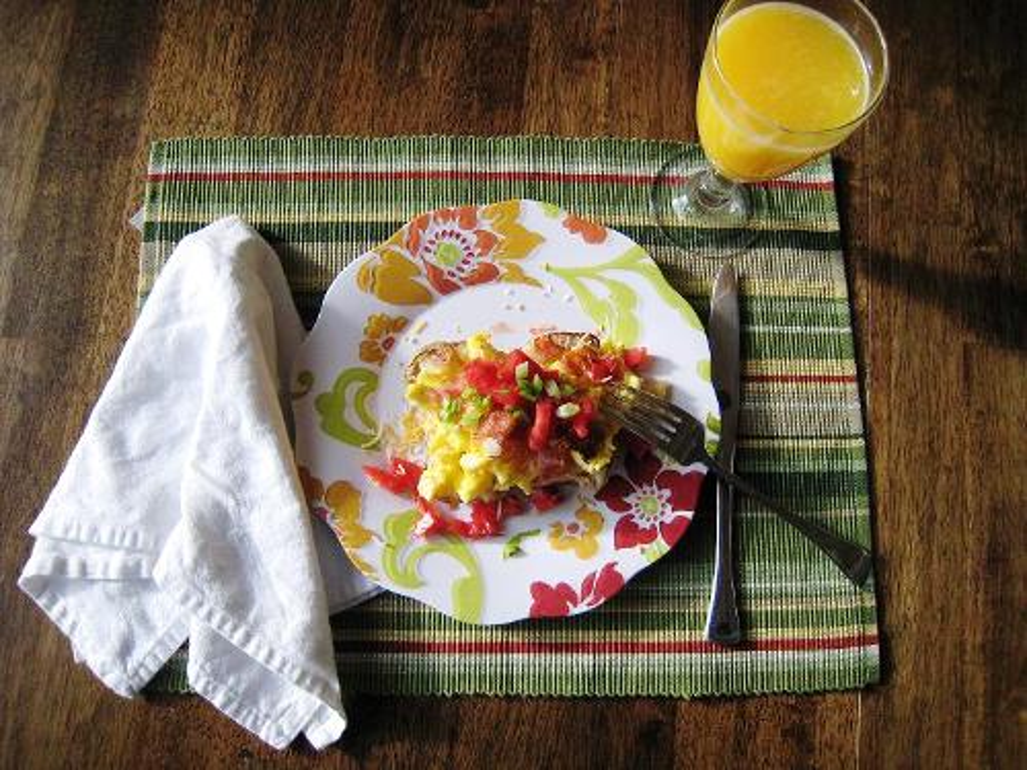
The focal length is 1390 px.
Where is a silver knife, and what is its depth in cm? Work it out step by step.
Position in the image: (728, 397)
Edges: (724, 643), (728, 265)
Apparent size = sqrt((728 - 724)**2 + (643 - 265)**2) = 378 px
Physical size ~ 23.3 cm
Distance = focal length * physical size / apparent size = 1390 * 23.3 / 378 = 85.7 cm
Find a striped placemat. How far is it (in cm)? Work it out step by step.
Position in the image: (775, 407)
Edges: (159, 142), (873, 653)
Apparent size = sqrt((873 - 159)**2 + (653 - 142)**2) = 878 px
Physical size ~ 54.6 cm
Distance = focal length * physical size / apparent size = 1390 * 54.6 / 878 = 86.4 cm
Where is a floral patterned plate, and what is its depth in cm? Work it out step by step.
Position in the image: (508, 304)
Edges: (471, 206), (520, 617)
Apparent size = sqrt((520 - 471)**2 + (617 - 206)**2) = 414 px
Physical size ~ 25.0 cm
Distance = focal length * physical size / apparent size = 1390 * 25.0 / 414 = 83.9 cm
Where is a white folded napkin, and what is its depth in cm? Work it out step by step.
Position in the image: (200, 506)
Edges: (192, 235), (208, 699)
Apparent size = sqrt((208 - 192)**2 + (699 - 235)**2) = 464 px
Physical size ~ 26.9 cm
Distance = focal length * physical size / apparent size = 1390 * 26.9 / 464 = 80.6 cm
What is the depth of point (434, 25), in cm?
92.2
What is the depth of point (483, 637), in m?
0.820
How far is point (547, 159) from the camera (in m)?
0.894
